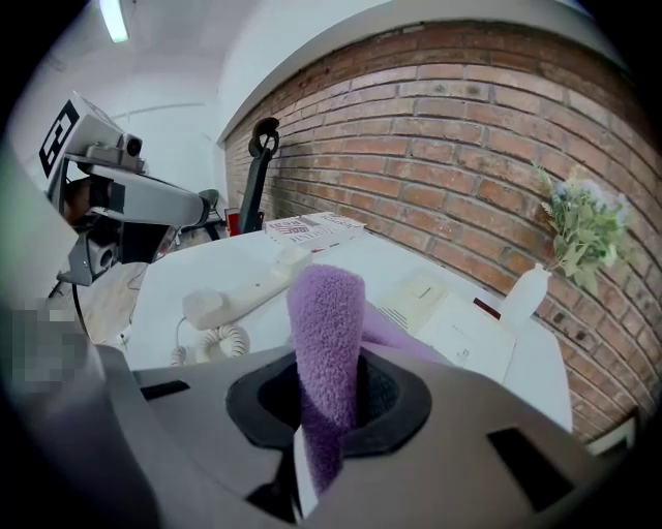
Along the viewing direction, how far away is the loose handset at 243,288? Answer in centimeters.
The range from the camera to the loose handset at 243,288 is 19.7 cm.

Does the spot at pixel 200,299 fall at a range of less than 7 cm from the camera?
nope

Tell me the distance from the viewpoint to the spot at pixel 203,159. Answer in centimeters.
The spot at pixel 203,159 sits 182.8 cm from the camera.

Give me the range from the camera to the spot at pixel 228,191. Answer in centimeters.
The distance from the camera to the spot at pixel 228,191 is 219.8 cm.

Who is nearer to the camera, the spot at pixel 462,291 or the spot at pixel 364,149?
Between the spot at pixel 364,149 and the spot at pixel 462,291, the nearer to the camera turns out to be the spot at pixel 462,291.

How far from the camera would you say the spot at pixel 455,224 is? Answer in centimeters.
The z-distance from the camera to the spot at pixel 455,224 is 31.7 cm.

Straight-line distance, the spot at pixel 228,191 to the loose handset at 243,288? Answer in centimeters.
The real-world distance between the spot at pixel 228,191 and the loose handset at 243,288 is approximately 286.5 cm.

